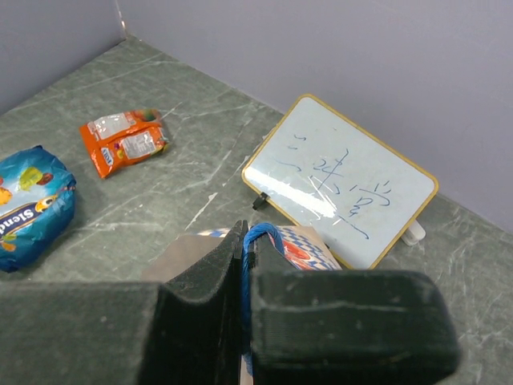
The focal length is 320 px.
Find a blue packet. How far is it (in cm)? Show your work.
Position in the image: (36, 182)
Endpoints: (38, 146), (38, 257)
Apparent size = 257 − 146 = 111 px
True size ≈ 20.0 cm
Distance from the camera = focal length × true size ÷ apparent size = 320 × 20.0 ÷ 111 = 57.7 cm
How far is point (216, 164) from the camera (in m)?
0.666
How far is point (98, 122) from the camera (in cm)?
65.3
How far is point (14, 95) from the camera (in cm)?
71.5
